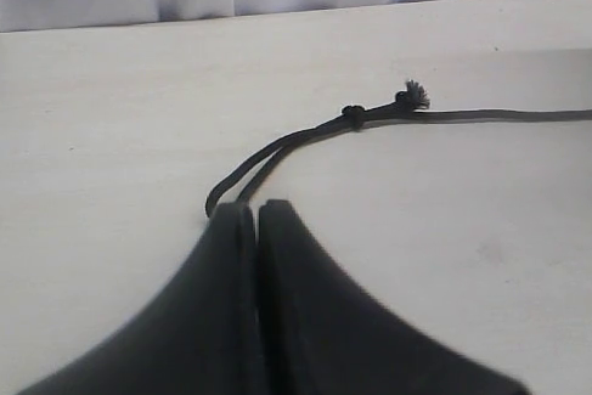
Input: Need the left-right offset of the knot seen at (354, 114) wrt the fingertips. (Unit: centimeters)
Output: 8.3cm right
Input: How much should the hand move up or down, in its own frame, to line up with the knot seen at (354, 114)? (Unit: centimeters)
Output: 10.1cm down
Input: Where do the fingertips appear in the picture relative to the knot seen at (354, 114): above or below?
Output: below
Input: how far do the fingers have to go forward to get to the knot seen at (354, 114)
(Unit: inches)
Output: about 14.0in
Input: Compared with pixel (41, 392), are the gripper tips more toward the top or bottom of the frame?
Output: top
